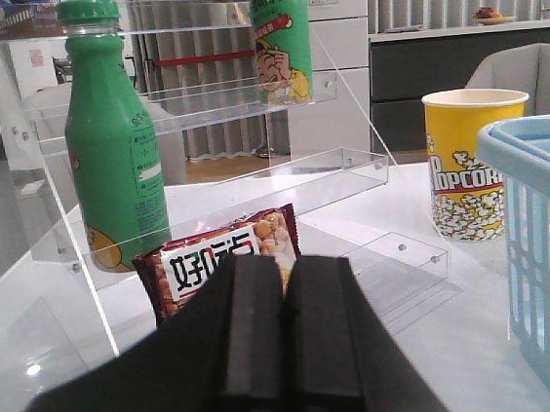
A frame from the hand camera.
The spot at (284, 102) appears at a camera distance of fifty-four centimetres.
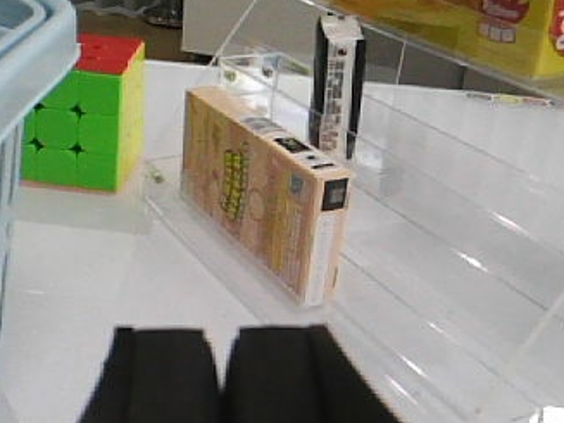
The small box located at (264, 190) appears at a camera distance of fifty centimetres.
